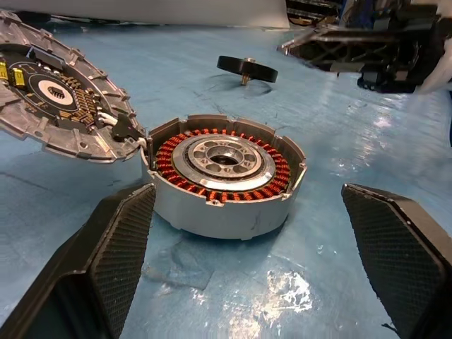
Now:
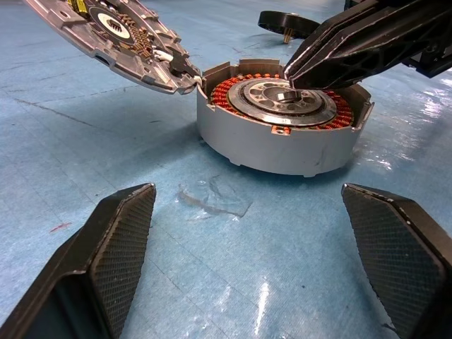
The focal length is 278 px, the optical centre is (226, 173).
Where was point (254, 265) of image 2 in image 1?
out of view
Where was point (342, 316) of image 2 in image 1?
out of view
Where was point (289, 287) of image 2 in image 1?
out of view
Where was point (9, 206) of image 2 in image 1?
out of view
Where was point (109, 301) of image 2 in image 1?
on the gripper
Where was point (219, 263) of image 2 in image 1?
out of view
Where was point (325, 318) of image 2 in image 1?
out of view
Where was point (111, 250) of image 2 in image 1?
on the gripper
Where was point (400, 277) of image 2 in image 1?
on the gripper
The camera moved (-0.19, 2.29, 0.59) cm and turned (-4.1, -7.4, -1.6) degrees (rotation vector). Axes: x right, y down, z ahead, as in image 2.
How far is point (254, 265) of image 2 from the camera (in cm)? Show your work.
Same point in image 1: out of view, so can't triangulate
Depth ≈ 10.1 cm
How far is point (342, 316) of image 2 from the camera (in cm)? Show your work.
Same point in image 1: out of view, so can't triangulate
Depth ≈ 8.9 cm
